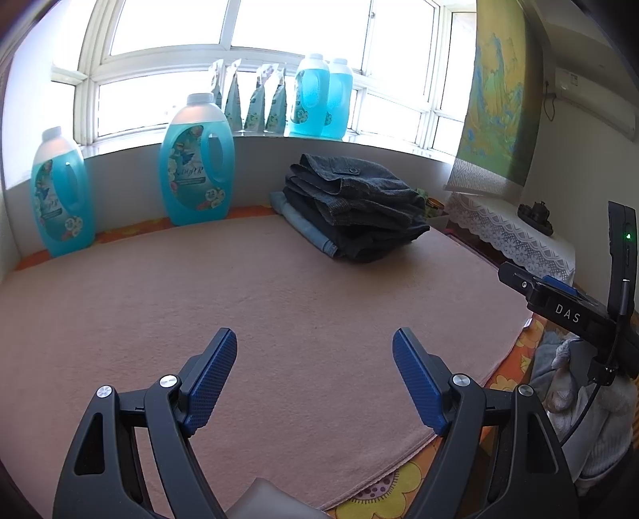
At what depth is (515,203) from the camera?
1.445 metres

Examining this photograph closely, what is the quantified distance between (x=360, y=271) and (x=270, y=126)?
0.513m

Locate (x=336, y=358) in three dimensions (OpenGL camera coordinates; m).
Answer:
(0.023, -0.100, -0.247)

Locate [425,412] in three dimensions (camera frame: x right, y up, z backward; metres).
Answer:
(0.040, -0.053, -0.070)

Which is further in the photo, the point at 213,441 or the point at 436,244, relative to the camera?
the point at 436,244

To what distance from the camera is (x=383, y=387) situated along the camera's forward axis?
0.220 metres

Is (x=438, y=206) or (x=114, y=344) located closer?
(x=114, y=344)

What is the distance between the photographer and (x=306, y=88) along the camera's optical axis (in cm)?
57.8

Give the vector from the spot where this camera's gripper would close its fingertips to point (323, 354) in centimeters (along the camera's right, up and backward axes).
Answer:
(1.0, -6.1, -11.9)

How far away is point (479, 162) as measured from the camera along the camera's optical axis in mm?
900

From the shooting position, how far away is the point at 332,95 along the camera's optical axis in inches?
23.19

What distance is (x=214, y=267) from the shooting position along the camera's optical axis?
35.2 centimetres

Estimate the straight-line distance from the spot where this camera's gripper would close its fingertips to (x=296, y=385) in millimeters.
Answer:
116

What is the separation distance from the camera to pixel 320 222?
437 mm

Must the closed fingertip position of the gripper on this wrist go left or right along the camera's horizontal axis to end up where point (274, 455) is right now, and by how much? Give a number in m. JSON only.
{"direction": "left", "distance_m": 0.032}

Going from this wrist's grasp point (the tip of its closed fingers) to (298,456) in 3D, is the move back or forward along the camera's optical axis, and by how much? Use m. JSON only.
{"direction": "forward", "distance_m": 0.022}

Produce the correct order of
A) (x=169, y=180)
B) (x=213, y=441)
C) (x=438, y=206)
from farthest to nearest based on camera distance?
(x=438, y=206) → (x=169, y=180) → (x=213, y=441)

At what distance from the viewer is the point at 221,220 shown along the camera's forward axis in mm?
494

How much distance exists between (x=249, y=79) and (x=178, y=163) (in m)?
0.939

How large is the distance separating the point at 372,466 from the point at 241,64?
140.9cm

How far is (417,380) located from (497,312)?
1.283ft

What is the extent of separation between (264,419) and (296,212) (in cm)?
40.8

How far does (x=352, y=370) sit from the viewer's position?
23.5cm

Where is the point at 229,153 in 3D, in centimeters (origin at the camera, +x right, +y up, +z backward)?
(-17.8, 23.2, -45.2)

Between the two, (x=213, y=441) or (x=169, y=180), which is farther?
(x=169, y=180)

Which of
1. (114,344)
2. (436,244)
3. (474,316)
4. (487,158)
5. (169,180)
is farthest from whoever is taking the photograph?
(487,158)

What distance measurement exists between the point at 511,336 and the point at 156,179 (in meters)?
0.749
